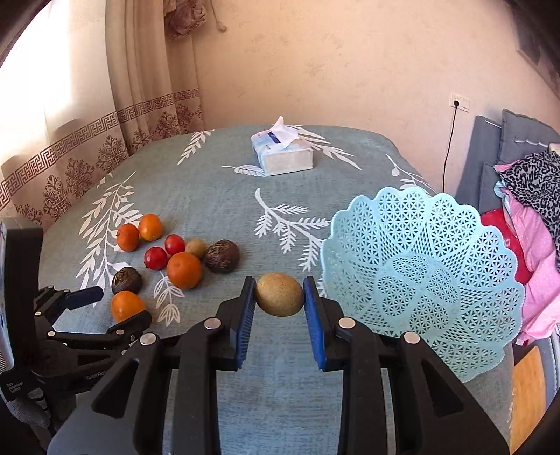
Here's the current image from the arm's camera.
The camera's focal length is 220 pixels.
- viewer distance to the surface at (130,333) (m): 0.128
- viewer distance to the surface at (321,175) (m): 0.361
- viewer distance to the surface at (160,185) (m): 0.383
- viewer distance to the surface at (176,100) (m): 0.915
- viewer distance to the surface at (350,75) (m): 0.848
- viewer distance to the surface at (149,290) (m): 0.208
